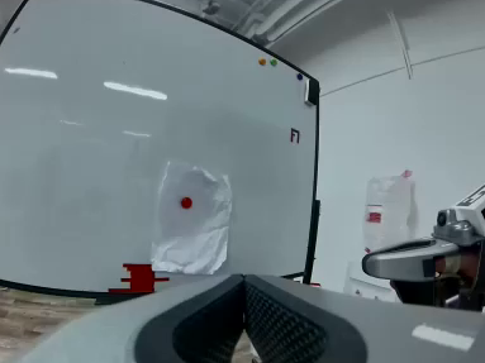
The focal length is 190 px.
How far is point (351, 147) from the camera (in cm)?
135.7
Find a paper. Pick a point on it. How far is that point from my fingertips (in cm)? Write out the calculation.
Where the fingertips would meet: pixel (256, 271), depth ≈ 11.0 cm
Paper: pixel (193, 216), depth ≈ 52.8 cm
Ahead = object depth - fingertip depth = 52.8 - 11.0 = 41.8 cm
Right of the fingertips ≈ -15.1 cm
Down from the fingertips ≈ 4.0 cm
Straight-line distance = sqrt(ahead^2 + right^2 + down^2) = sqrt(41.8^2 + (-15.1)^2 + 4.0^2) = 44.6 cm
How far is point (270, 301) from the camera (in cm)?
7.5
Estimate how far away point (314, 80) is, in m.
0.80
